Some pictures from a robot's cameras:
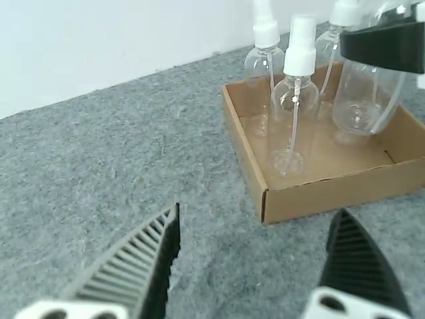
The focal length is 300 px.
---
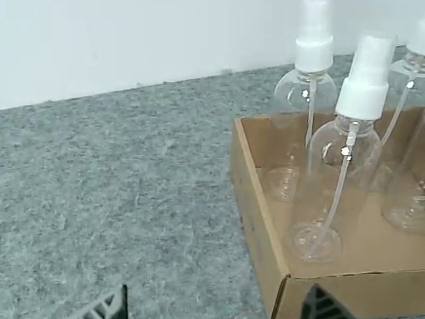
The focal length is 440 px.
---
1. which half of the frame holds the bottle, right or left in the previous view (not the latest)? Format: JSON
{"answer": "right"}
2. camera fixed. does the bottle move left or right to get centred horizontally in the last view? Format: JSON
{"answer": "left"}
